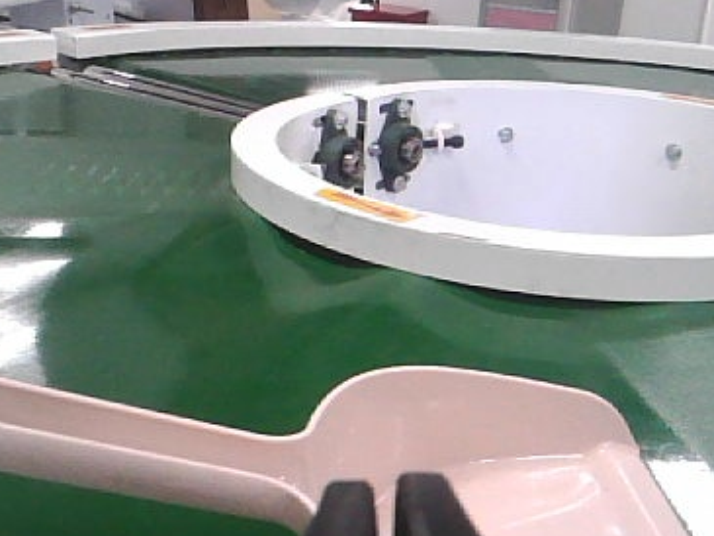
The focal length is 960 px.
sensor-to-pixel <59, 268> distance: 636 millimeters
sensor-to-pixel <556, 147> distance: 1156 millimeters
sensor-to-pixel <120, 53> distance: 1414 millimeters
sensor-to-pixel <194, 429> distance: 313 millimeters
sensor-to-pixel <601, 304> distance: 620 millimeters
